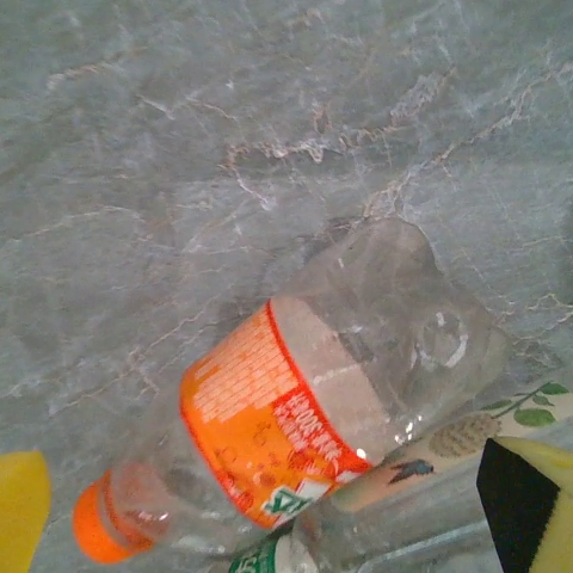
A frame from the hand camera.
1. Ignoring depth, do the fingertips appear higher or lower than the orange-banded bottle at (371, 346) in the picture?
The fingertips are lower in the picture.
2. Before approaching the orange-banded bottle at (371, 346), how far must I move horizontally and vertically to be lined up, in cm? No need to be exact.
For the TCP to aim directly at the orange-banded bottle, the required in-plane correction is 3 centimeters to the right and 1 centimeter up.
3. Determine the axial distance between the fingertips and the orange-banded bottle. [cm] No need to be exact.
Along the gripper's pointing direction, the orange-banded bottle lies ahead of the fingertips by 3 centimeters.
